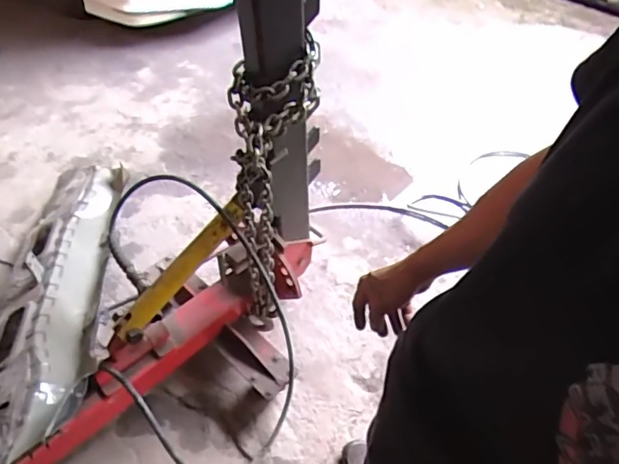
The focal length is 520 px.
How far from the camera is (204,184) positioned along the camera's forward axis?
195.4cm

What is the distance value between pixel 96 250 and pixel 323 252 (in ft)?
2.360

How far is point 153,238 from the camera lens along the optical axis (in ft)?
5.829

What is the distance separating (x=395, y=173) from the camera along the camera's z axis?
2.074m

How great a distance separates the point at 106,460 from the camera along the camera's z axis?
1.266 metres

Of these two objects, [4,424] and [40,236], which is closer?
[4,424]

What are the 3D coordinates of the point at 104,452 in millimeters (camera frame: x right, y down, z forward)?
(-510, 550, 1278)

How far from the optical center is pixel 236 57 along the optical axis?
8.627 feet

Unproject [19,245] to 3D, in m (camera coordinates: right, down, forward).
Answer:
(-0.985, 0.047, 1.727)

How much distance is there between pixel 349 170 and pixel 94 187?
95.3cm

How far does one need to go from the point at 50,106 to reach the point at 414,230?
1.628 m

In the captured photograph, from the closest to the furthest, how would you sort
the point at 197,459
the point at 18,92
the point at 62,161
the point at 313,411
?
the point at 197,459, the point at 313,411, the point at 62,161, the point at 18,92

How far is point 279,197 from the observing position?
4.183 feet

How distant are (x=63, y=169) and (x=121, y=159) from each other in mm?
241

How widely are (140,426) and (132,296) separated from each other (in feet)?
1.476

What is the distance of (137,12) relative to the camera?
2.558m

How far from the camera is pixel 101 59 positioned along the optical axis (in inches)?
97.78

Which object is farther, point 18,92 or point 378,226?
point 18,92

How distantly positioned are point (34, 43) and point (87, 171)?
1024 mm

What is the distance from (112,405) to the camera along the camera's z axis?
3.935 feet

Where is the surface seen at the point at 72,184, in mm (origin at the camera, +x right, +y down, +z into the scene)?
(-853, -171, 1837)

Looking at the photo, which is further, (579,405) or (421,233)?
(421,233)

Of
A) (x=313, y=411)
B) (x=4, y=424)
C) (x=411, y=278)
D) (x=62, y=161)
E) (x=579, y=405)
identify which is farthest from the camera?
(x=62, y=161)
